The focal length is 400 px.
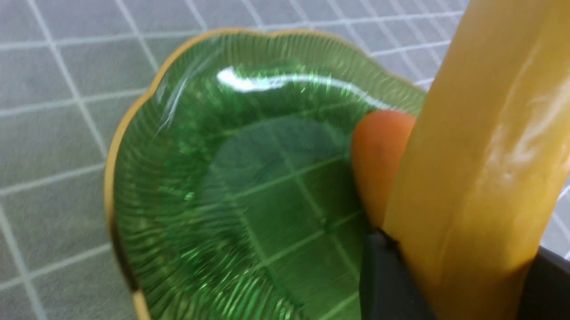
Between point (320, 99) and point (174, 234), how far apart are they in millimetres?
137

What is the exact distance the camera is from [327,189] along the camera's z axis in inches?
9.99

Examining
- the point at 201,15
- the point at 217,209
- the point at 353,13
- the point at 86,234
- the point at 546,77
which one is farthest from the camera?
the point at 353,13

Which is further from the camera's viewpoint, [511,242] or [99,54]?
[99,54]

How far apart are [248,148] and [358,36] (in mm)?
203

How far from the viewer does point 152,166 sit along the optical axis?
0.19 m

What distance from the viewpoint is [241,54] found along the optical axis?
24.0 centimetres

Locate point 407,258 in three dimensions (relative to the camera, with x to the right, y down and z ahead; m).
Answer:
(0.030, 0.024, 0.101)

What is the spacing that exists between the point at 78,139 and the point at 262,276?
0.12m

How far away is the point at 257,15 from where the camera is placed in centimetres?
32.1

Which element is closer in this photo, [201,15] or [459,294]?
[459,294]

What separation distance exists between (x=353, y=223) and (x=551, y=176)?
0.16m

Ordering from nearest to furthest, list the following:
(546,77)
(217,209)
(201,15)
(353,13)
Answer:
(546,77) < (217,209) < (201,15) < (353,13)

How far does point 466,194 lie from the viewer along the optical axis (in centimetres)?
8.9

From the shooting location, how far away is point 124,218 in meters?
0.16

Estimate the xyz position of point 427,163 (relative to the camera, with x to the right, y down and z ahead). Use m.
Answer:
(0.035, 0.000, 0.100)

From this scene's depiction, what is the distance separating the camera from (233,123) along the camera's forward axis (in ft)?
0.78

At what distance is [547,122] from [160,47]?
229 mm

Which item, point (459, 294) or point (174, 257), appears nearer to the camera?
point (459, 294)

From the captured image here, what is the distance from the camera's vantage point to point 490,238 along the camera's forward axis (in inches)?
3.63

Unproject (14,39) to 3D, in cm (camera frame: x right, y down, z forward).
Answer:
(-14.4, -6.6, 21.2)

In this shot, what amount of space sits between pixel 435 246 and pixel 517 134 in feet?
0.10

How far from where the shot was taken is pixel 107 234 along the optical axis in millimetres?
187
